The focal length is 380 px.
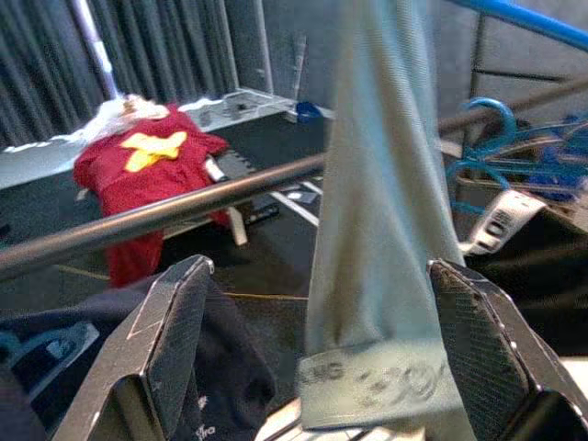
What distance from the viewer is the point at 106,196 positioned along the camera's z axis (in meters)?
1.206

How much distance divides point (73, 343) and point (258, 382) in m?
0.231

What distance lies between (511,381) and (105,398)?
0.238 ft

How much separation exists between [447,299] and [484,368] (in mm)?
24

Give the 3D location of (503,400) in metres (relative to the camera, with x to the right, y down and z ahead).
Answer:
(0.040, 0.034, 0.070)

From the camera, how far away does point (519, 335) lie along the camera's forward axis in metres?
0.073

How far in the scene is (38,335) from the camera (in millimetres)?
264

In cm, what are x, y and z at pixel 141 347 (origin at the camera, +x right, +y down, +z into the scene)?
(-3.0, 2.5, 7.1)

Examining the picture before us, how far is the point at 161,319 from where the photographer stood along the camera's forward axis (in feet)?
0.255

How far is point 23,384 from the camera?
0.868 ft

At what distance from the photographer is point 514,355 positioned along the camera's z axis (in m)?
0.070

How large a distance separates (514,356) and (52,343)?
306mm

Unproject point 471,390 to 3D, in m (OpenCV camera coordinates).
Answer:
(0.039, 0.038, 0.082)

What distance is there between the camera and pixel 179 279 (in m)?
0.091

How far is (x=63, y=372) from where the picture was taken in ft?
0.926

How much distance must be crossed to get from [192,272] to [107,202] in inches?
48.98

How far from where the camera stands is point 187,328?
0.281 feet
